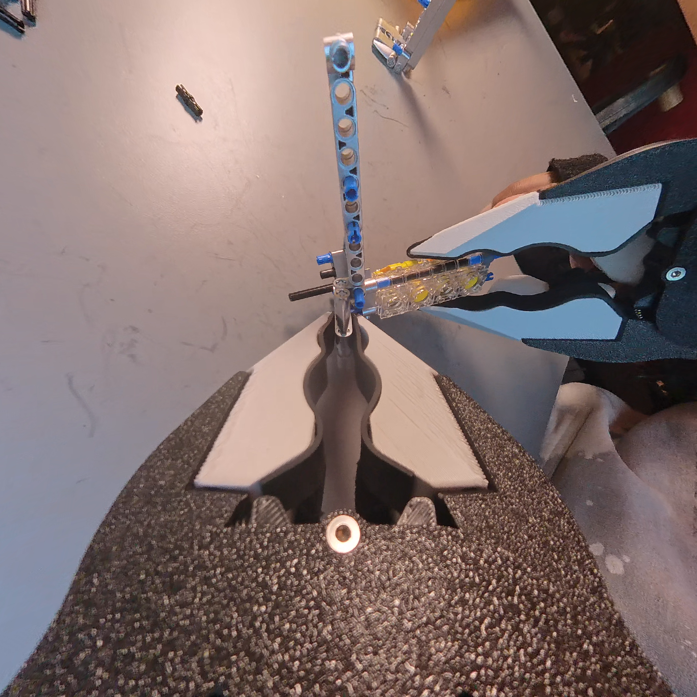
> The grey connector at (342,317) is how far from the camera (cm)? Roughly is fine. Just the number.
14
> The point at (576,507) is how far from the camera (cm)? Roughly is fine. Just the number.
21
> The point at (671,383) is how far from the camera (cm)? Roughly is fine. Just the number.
29
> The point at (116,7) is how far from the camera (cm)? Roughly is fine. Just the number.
16
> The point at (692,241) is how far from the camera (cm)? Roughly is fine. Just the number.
12
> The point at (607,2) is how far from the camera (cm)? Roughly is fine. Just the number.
206
